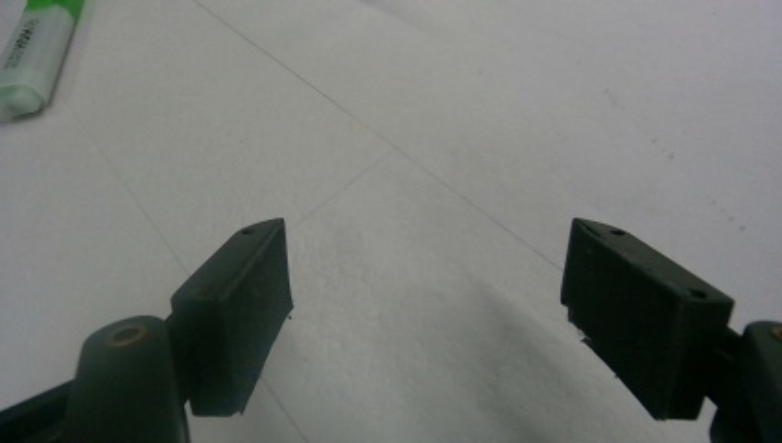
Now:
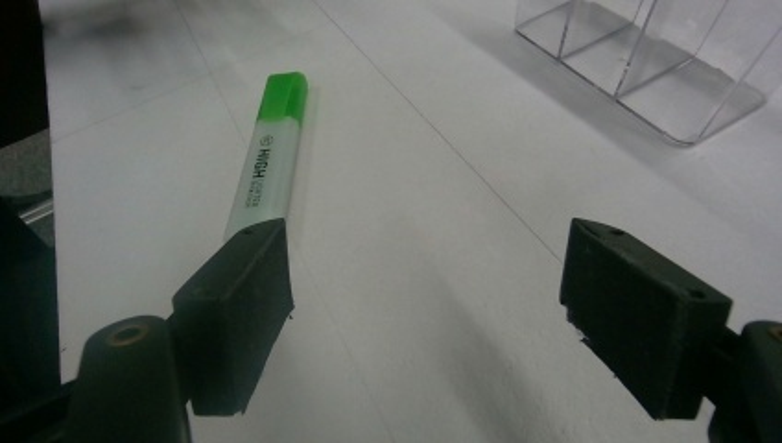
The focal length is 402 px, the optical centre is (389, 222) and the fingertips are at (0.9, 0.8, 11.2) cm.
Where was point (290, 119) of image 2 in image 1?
[58, 7]
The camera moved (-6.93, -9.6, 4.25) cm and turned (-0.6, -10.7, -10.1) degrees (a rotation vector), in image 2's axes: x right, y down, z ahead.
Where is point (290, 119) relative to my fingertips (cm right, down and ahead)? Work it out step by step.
Same point in image 1: (58, 7)
Lens distortion: small
Without the rotation = (58, 7) rotated by (0.6, 10.7, 10.1) degrees = (203, -17)
Parallax in y = -17 − 119 = -136 px
Pixels from centre = -17 − 222 = -239 px
Depth = (focal length × move down − pixels from centre × move ahead) ÷ parallax = (402 × (-9.6) − (-239) × 4.25) ÷ (-136) = (-3859.2 − (-1015.75)) ÷ (-136) = -2843.45 ÷ (-136) = 20.9 cm
Right of the camera = (x − centre x) × depth ÷ focal length = (290 − 389) × 20.9 ÷ 402 = -5.1 cm
Down from the camera = (y − centre y) × depth ÷ focal length = (119 − 222) × 20.9 ÷ 402 = -5.4 cm
Offset = (right, down, depth) − fingertips = (-5.1, -5.4, 20.9) − (0.9, 0.8, 11.2) = (-6.0, -6.2, 9.7) cm
Would closing now pinch that exact spot? no
